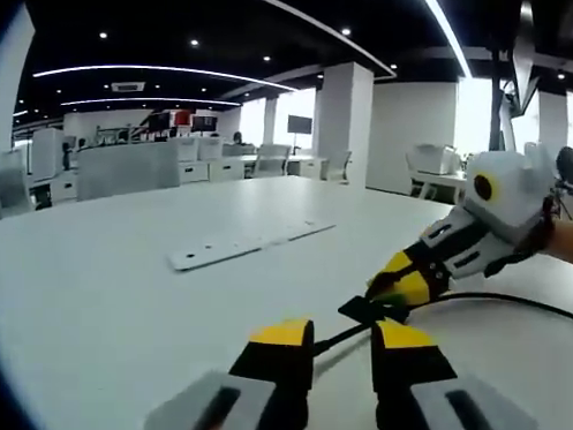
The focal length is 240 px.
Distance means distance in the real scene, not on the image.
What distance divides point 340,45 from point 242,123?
3.533 meters

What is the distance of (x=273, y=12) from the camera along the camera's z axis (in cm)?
247.2

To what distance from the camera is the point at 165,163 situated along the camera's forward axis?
84.6 cm

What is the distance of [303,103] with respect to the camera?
5716 mm

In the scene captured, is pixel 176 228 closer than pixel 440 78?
Yes

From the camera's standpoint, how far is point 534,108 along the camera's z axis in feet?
7.484

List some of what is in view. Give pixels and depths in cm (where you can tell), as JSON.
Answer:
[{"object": "thin black charging cable", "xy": [550, 310]}, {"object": "white desk", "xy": [100, 301]}, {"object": "pillar", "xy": [342, 122], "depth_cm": 402.5}, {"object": "flat white strip", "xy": [249, 243], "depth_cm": 35.7}]

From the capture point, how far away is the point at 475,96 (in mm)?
3135

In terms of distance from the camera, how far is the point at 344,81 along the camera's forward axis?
3815 millimetres

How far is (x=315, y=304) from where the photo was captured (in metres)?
0.221

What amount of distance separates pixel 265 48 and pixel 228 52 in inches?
28.91

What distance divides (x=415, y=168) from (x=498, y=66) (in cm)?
170.5

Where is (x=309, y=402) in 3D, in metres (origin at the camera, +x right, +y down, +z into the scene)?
(0.007, 0.116, 0.117)

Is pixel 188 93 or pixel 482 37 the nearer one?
pixel 482 37

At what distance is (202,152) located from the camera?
241.8 centimetres

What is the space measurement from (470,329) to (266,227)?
34.8cm

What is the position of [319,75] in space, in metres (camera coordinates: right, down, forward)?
(0.636, -3.157, 4.852)

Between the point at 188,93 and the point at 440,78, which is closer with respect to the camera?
the point at 440,78
